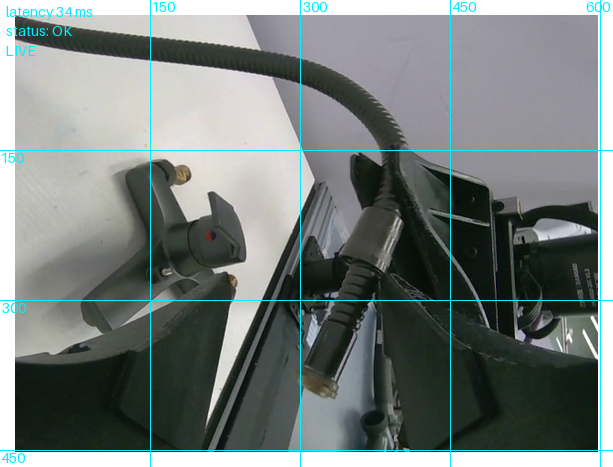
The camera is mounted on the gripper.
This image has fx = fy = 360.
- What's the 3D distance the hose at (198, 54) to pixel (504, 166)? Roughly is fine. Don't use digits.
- seventy-seven centimetres
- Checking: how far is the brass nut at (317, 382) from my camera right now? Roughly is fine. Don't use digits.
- twelve centimetres
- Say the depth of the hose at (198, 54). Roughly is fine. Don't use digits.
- nineteen centimetres
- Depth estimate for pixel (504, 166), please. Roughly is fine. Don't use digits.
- seventy-eight centimetres
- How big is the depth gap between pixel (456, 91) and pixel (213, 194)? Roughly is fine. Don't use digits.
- forty-seven centimetres
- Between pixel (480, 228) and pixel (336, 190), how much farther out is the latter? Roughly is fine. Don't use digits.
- seventy centimetres
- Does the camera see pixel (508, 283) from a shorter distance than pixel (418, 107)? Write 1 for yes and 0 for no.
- 1
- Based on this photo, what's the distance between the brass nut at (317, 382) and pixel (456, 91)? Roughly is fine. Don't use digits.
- seventy-five centimetres
